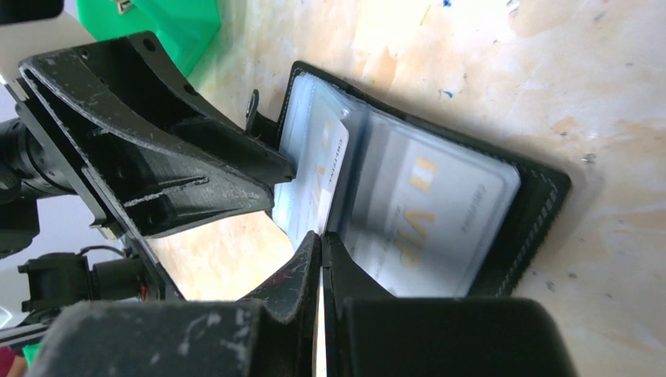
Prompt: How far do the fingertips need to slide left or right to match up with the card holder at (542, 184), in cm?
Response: 7.1 cm to the right.

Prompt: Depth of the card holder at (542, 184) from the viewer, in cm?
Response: ~10.8 cm.

